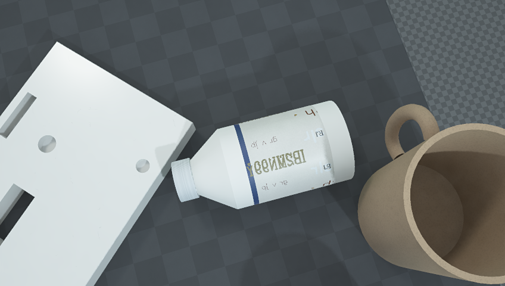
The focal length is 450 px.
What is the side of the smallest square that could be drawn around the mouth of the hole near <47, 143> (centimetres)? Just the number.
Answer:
1.4
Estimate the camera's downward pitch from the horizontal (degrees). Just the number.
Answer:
77
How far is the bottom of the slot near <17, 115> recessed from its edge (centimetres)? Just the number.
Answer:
1.3
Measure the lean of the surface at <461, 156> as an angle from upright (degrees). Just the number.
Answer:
1
